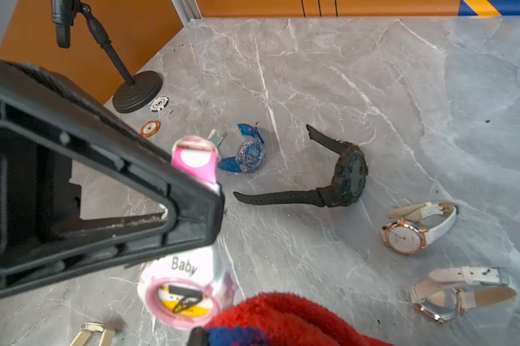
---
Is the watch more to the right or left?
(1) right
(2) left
(1) right
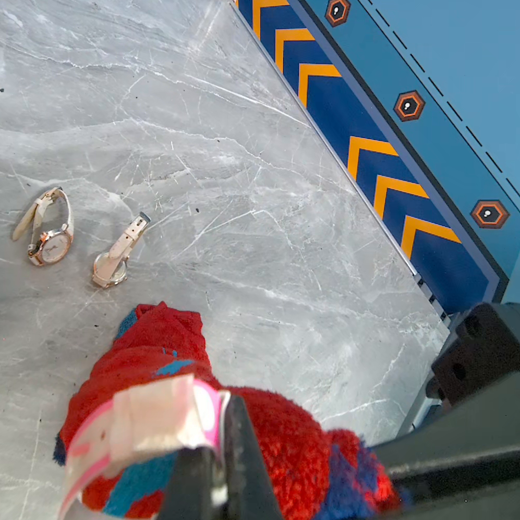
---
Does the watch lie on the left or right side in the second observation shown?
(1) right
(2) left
(2) left
